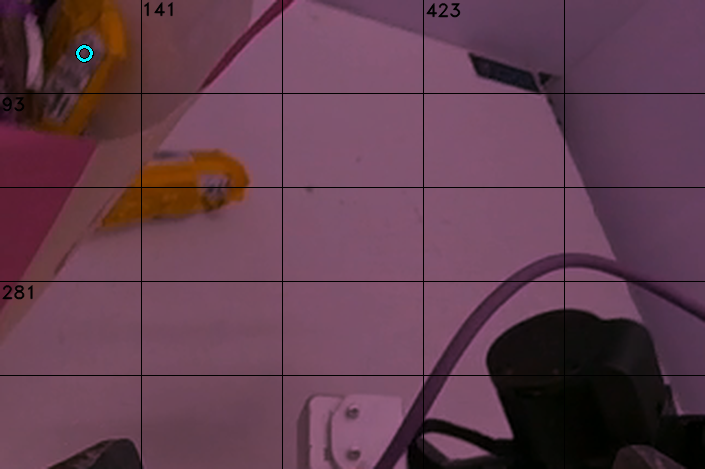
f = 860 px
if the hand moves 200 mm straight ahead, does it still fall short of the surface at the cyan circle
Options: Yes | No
Yes
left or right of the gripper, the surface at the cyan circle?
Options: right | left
left
